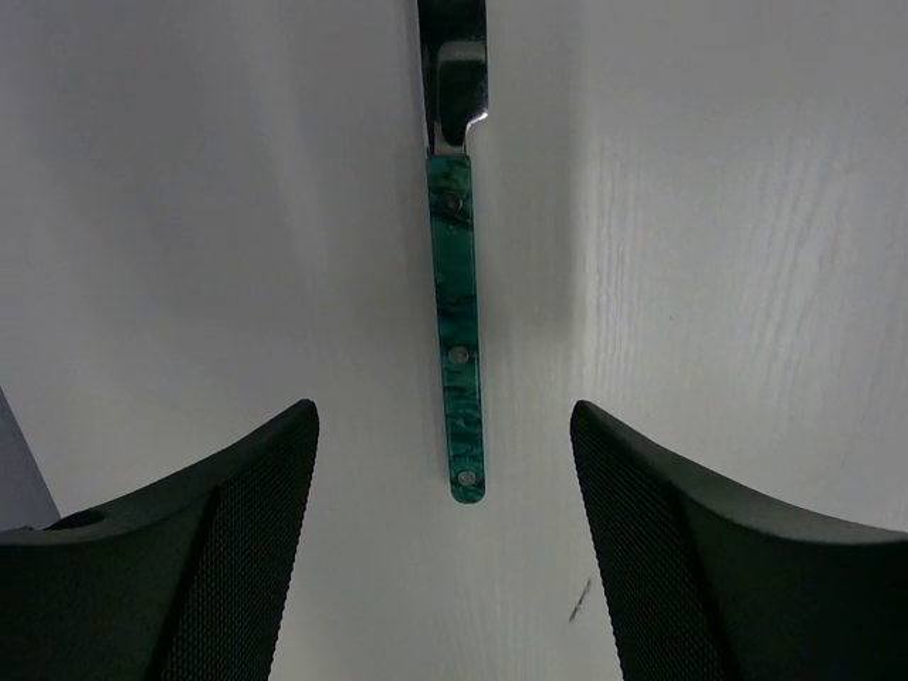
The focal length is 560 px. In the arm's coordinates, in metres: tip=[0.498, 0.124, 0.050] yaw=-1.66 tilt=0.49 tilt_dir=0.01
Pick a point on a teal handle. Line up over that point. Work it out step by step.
Teal handle: pixel (457, 342)
Where the gripper would land: (447, 369)
Gap right in the picture ~ 0.003 m
Gap up in the picture ~ 0.009 m
Picture right, in the arm's axes = (cos(yaw), sin(yaw)) = (cos(-1.66), sin(-1.66)) = (-0.089, -0.996)
Picture up, in the arm's axes = (-sin(yaw), cos(yaw)) = (0.996, -0.089)
Move = gap right * picture right + gap up * picture up = 0.003 * (-0.089, -0.996) + 0.009 * (0.996, -0.089) = (0.009, -0.004) m
New position = tip + move = (0.498, 0.124) + (0.009, -0.004) = (0.507, 0.120) m
Distance to move = sqrt(0.009**2 + (-0.004)**2) = 0.010 m
Lined up already (within 0.02 m)? 0.010 < 0.02, so yes
